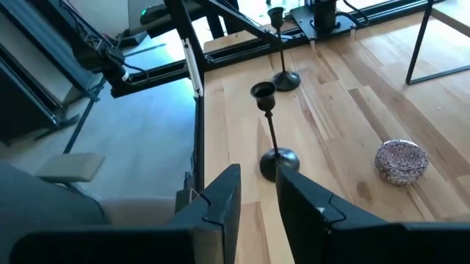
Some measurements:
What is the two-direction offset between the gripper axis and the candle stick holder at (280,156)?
Right 5.7 cm; down 12.4 cm.
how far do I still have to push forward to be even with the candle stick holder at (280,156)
26.4 cm.
